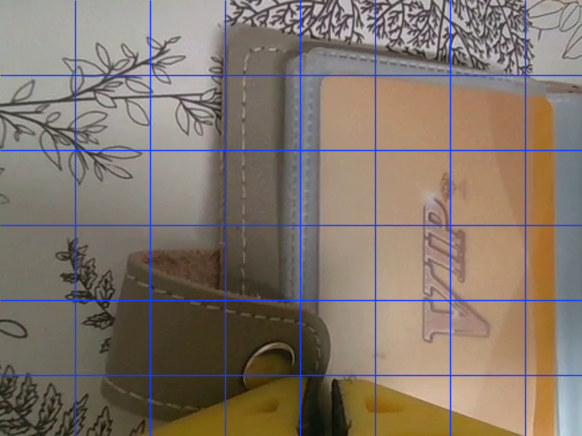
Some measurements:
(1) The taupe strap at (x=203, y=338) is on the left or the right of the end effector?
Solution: left
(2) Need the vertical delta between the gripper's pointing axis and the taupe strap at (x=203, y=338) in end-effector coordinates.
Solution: up 0.7 inches
